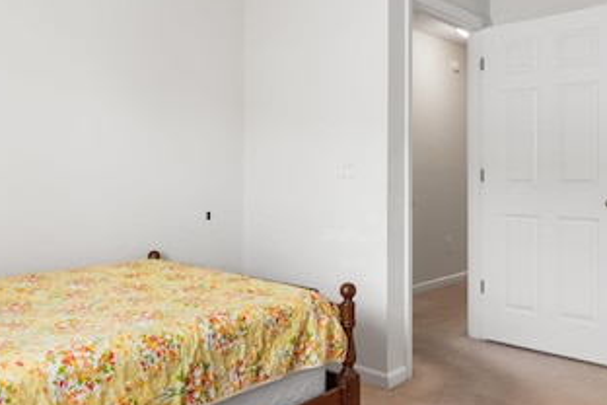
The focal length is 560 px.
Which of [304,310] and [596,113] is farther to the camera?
[596,113]

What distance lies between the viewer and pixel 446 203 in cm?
547

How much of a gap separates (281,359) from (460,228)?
4012 millimetres

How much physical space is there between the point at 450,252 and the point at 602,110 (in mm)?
2648

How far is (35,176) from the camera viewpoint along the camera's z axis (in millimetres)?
2848

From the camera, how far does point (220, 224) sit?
363cm

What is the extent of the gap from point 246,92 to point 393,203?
4.36ft

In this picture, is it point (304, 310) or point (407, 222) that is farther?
point (407, 222)

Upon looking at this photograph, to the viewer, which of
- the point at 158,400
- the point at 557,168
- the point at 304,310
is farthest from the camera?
the point at 557,168

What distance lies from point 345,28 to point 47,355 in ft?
7.37

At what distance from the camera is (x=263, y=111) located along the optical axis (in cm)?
359

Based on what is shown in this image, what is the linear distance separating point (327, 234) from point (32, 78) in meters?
1.71

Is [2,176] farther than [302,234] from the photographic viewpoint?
No

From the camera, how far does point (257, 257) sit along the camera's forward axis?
3.67 metres

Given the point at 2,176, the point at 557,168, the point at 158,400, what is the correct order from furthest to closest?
1. the point at 557,168
2. the point at 2,176
3. the point at 158,400

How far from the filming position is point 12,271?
2801mm

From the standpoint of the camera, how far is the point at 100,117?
305cm

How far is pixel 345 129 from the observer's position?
3126mm

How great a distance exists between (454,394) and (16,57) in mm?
2716

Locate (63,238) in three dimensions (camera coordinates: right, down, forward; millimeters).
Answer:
(-1200, 174, 2956)

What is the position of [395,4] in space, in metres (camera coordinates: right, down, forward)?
(0.51, -1.07, 2.95)

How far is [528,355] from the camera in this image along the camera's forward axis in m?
3.41

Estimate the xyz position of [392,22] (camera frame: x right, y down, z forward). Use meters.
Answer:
(0.48, -0.97, 2.92)
